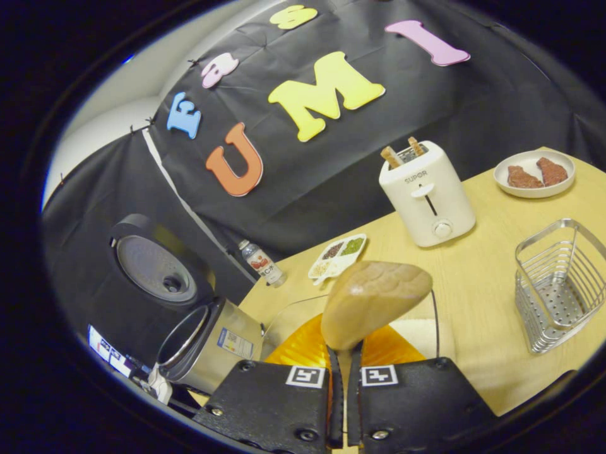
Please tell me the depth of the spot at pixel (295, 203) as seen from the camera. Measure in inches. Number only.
31.1
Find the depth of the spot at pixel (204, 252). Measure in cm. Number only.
103.5
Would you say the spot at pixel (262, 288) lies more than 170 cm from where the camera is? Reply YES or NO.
NO
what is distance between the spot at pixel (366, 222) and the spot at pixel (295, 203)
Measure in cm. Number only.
28.2
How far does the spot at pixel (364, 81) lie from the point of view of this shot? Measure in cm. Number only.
46.5
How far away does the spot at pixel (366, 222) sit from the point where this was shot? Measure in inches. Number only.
27.7
